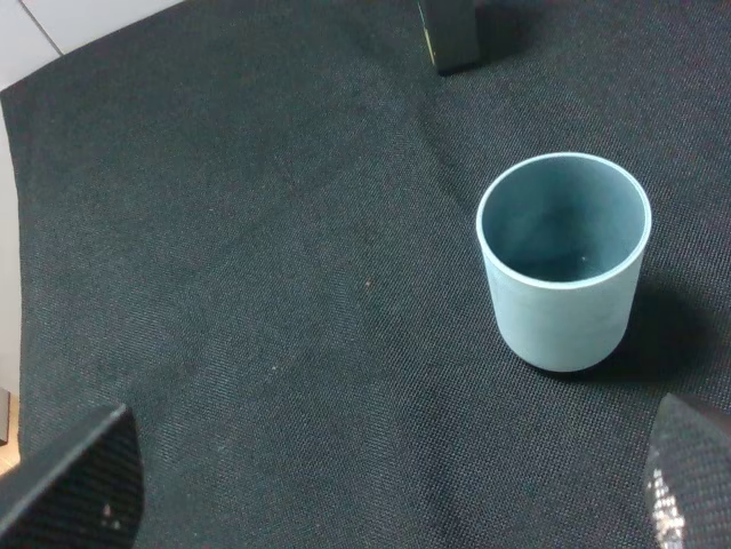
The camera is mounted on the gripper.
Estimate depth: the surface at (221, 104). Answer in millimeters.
540 millimeters
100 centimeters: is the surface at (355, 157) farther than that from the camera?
no
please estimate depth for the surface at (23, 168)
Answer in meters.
0.550 meters
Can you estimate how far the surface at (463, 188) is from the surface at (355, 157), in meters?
0.081 meters
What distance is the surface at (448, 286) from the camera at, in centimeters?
41.2 centimeters
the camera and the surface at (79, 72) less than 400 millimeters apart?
no
